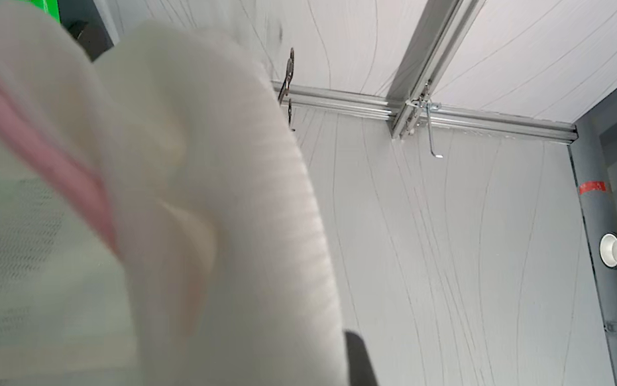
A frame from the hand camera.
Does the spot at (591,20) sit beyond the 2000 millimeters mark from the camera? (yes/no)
No
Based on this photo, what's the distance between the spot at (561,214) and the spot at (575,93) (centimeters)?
23.1 centimeters
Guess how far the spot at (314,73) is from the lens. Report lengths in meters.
0.855 meters
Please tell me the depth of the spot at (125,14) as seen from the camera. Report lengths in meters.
0.753 meters
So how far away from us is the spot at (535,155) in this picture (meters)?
0.935 meters
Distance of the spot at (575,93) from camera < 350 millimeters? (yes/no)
No
